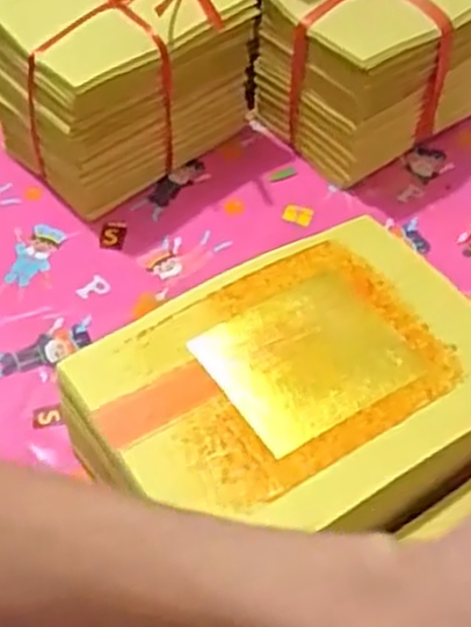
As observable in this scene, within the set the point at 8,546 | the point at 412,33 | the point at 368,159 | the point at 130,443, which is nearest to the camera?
the point at 8,546

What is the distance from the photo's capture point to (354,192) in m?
0.670

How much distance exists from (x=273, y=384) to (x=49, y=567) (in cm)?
20.5

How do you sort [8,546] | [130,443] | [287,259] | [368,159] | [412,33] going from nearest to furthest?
[8,546] < [130,443] < [287,259] < [412,33] < [368,159]

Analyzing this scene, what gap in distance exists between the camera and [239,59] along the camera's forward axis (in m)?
0.636

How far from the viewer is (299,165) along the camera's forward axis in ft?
2.265

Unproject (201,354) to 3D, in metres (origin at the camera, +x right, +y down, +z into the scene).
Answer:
(-0.019, 0.022, 0.490)

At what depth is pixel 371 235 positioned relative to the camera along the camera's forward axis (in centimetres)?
55.1

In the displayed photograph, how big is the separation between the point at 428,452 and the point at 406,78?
0.289 metres

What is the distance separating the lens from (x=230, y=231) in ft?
2.103

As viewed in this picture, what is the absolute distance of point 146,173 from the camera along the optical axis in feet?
2.150

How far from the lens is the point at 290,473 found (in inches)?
17.45

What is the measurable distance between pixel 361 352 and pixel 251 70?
0.280m

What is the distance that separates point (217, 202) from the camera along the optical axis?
2.154 ft

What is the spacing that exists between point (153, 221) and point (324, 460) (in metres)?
0.267

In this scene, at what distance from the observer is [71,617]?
0.302 meters

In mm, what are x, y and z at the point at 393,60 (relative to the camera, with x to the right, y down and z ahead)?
(108, -174, 591)

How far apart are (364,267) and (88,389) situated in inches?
7.21

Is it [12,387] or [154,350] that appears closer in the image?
[154,350]

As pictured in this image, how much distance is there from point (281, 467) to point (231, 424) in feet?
0.116

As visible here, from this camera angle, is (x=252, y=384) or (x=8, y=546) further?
(x=252, y=384)

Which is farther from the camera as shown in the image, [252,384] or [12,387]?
[12,387]

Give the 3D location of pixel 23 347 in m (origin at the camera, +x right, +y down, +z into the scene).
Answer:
(-0.140, 0.022, 0.573)
